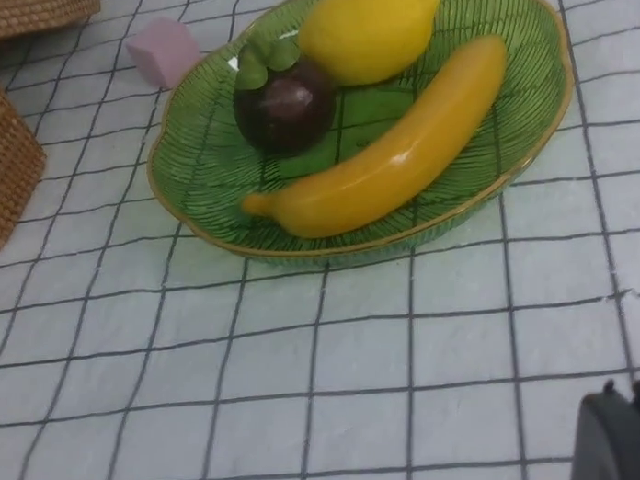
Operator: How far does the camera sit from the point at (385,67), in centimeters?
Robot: ~51.0 centimeters
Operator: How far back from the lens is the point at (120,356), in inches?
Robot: ~17.7 inches
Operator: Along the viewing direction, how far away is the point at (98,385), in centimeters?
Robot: ~43.8 centimeters
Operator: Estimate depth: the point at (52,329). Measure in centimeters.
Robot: ~47.5 centimeters
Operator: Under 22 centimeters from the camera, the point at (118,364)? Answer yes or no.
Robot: No
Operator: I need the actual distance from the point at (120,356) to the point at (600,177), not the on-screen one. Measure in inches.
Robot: ~10.6 inches
